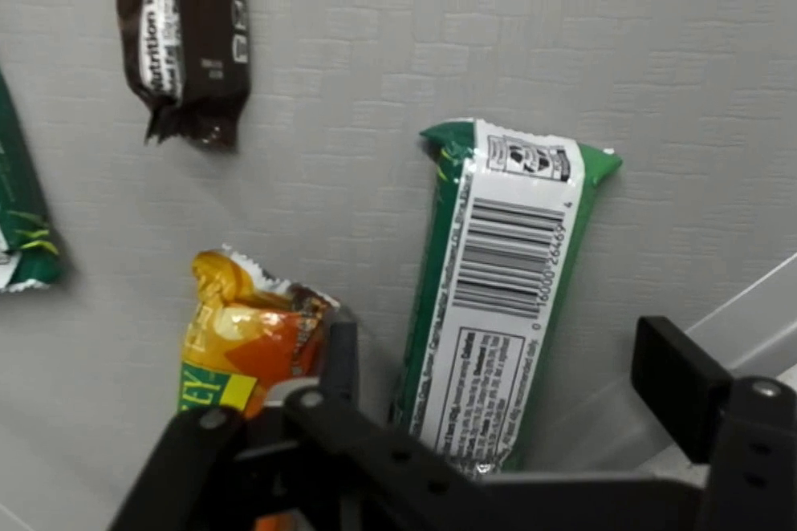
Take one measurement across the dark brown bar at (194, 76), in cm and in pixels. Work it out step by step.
Actual span ≈ 3.4 cm
Edge pixels: (126, 76), (250, 76)
Apparent span = 250 − 126 = 124 px
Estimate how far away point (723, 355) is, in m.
0.18
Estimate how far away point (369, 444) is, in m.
0.10
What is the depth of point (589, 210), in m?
0.16
